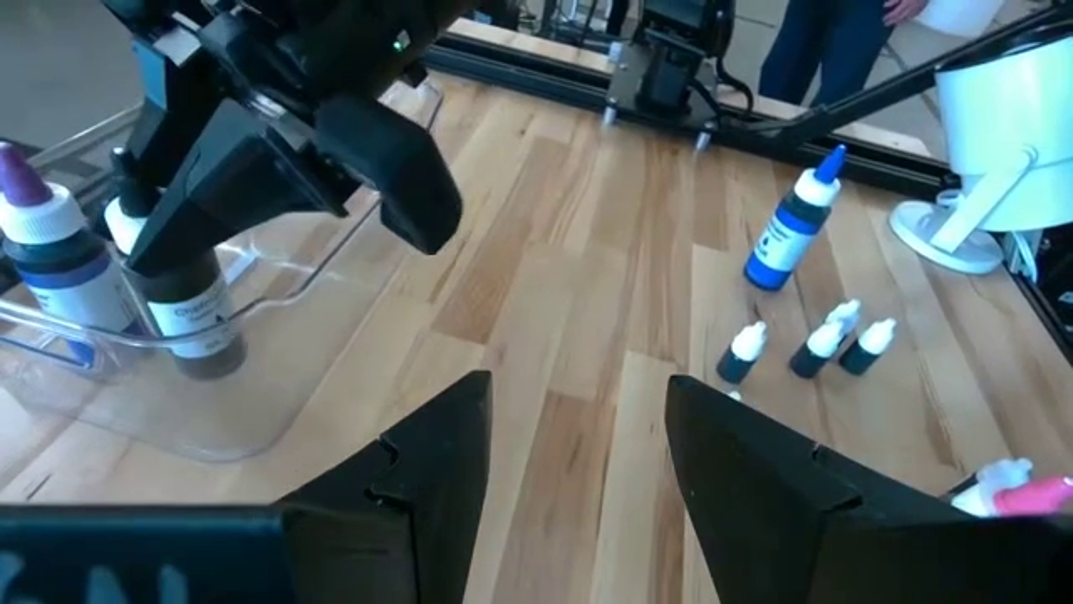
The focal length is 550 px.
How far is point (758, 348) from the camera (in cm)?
34.3
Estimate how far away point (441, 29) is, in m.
0.244
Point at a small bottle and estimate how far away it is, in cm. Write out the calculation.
Position in the image: (746, 346)
Edges: (724, 379), (763, 322)
Size in the image = √((763 − 724)² + (379 − 322)²) = 69 px
Physical size ≈ 4.7 cm
Distance from the camera = focal length × physical size / size in the image = 550 × 4.7 / 69 = 37.5 cm
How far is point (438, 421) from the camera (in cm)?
8.0
